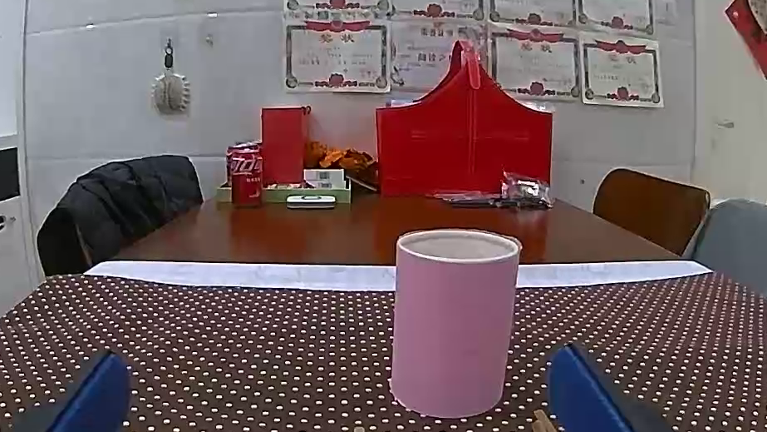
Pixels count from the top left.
Is the breadth of the upright pink cylinder holder smaller than 37 mm? Yes or no?
no
How far from the upright pink cylinder holder seen at [454, 325] is the brown polka-dot tablecloth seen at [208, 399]? Use a full sentence.
A straight line from the brown polka-dot tablecloth to the upright pink cylinder holder would be 169 mm long.
How far from the camera would you say the upright pink cylinder holder is? Use a full sentence.
The distance from the camera to the upright pink cylinder holder is 294 mm.
